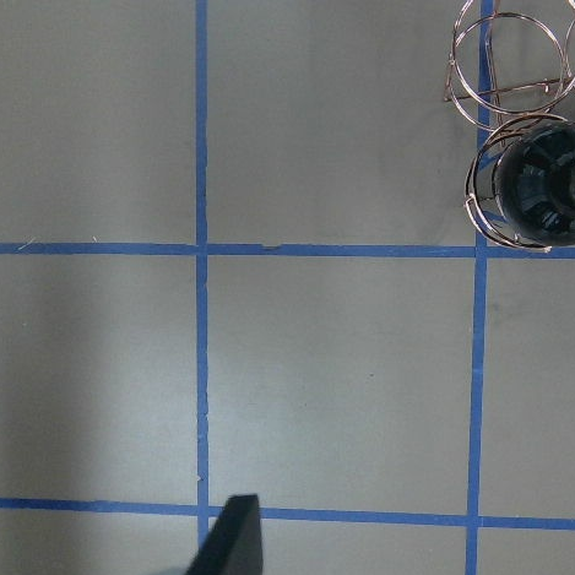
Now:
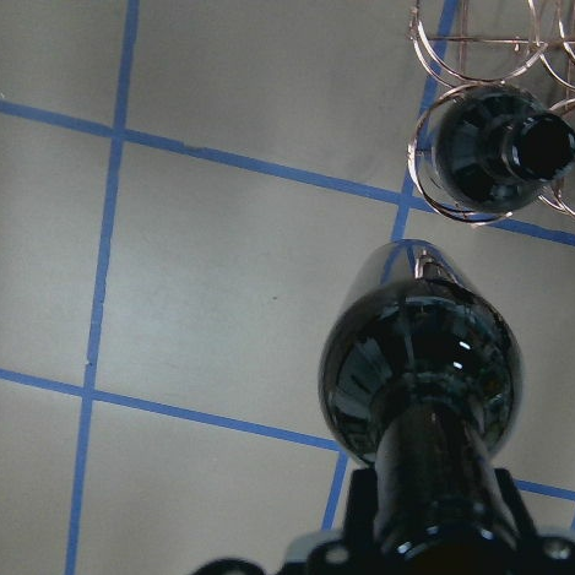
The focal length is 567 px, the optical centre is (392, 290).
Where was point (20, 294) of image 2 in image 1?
[128, 422]
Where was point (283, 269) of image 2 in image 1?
[375, 344]
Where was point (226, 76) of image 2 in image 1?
[291, 175]
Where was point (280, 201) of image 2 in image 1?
[360, 279]
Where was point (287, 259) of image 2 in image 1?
[377, 334]
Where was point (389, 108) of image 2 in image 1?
[447, 169]
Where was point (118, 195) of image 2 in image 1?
[208, 306]
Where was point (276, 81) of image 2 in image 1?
[337, 169]
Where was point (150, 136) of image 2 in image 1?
[230, 245]
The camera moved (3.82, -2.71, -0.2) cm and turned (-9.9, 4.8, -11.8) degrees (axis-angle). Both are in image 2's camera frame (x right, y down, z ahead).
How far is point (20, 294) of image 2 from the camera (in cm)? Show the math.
Same point in image 1: (128, 422)
Lens distortion: small
With the camera's turn undone = (128, 422) rotated by (9.9, -4.8, 11.8) degrees = (61, 263)
Parallax in x = 61 - 20 = 41 px
Pixels from centre = 61 - 392 = -331 px
Depth = (focal length * move right - pixels from centre * move ahead) / parallax = (567 * 3.82 - (-331) * (-0.2)) / 41 = (2165.94 - 66.2) / 41 = 2099.74 / 41 = 51.2 cm
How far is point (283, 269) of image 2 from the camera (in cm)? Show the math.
Same point in image 1: (375, 344)
Lens distortion: small
With the camera's turn undone = (375, 344) rotated by (9.9, -4.8, 11.8) degrees = (327, 237)
Parallax in x = 327 - 283 = 44 px
Pixels from centre = 327 - 392 = -65 px
Depth = (focal length * move right - pixels from centre * move ahead) / parallax = (567 * 3.82 - (-65) * (-0.2)) / 44 = (2165.94 - 13) / 44 = 2152.94 / 44 = 48.9 cm
